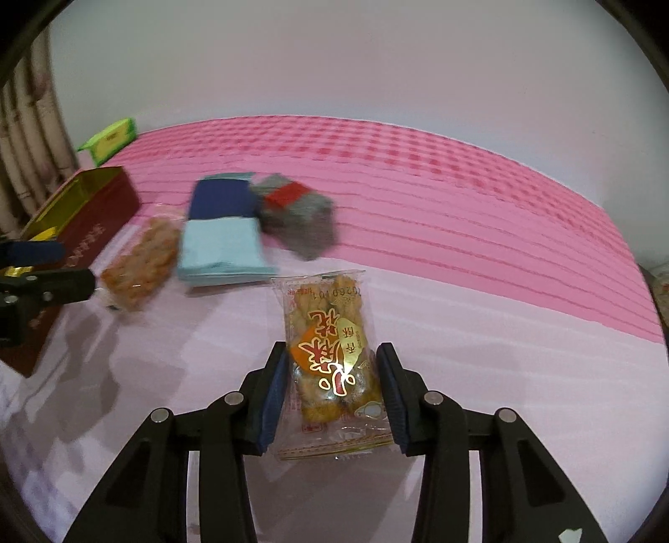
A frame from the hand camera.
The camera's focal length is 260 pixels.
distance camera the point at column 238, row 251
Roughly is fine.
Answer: About 6 in.
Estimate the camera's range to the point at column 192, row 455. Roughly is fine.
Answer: 4 in or so.
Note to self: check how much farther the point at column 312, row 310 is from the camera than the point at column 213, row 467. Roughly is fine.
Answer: Around 3 in deeper.
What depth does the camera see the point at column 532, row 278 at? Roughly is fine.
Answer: Somewhere near 6 in.
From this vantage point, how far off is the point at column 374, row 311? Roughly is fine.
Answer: Somewhere near 6 in.
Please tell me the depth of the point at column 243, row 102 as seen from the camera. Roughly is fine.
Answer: 14 in.
